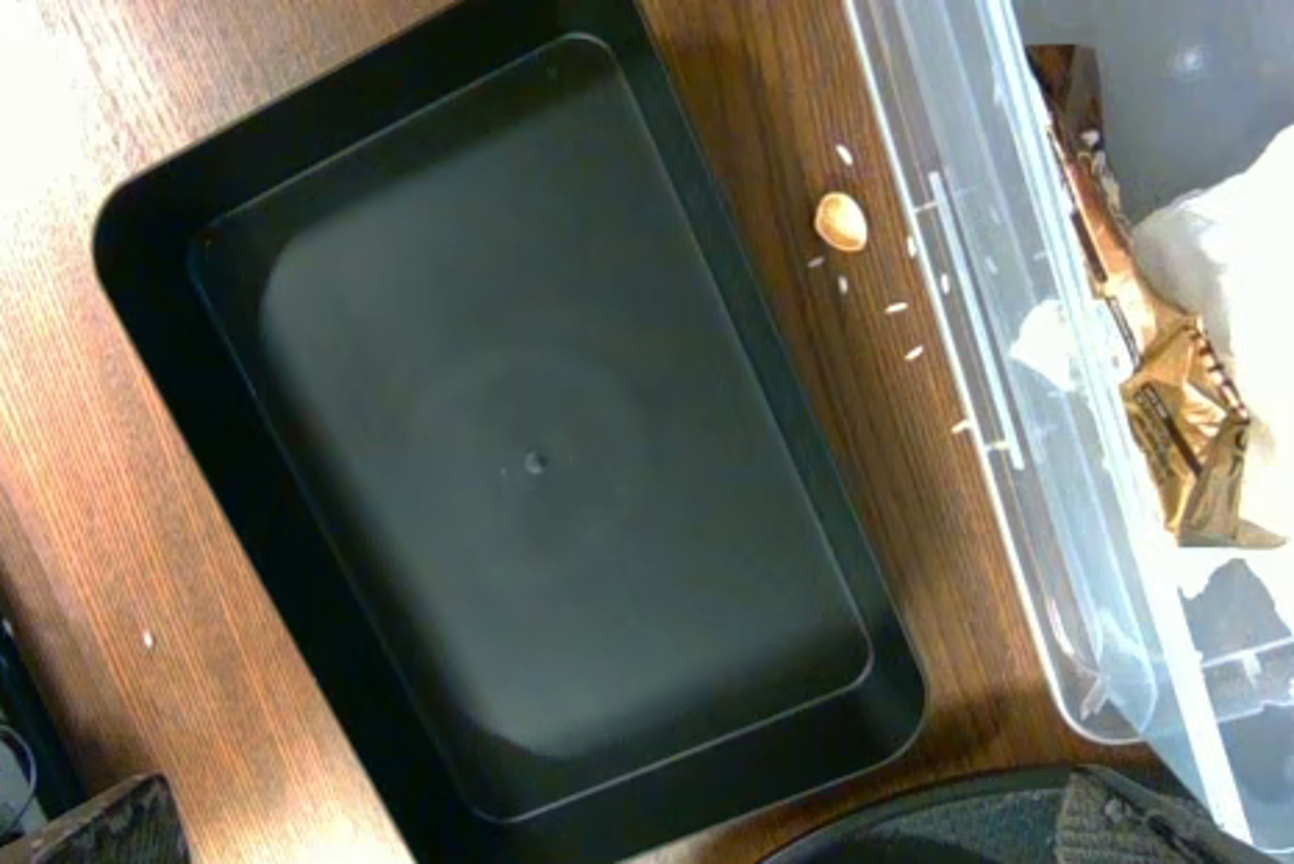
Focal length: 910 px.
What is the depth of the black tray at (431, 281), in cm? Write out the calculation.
Real size ≈ 27.6 cm
Edge pixels: (336, 73), (682, 834)
Size in pixels = √((682 - 336)² + (834 - 73)²) = 836 px
Depth = focal length × real size / size in pixels = 910 × 27.6 / 836 = 30.0 cm
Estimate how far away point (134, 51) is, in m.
0.306
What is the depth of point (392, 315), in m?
0.317
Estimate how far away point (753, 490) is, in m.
0.323
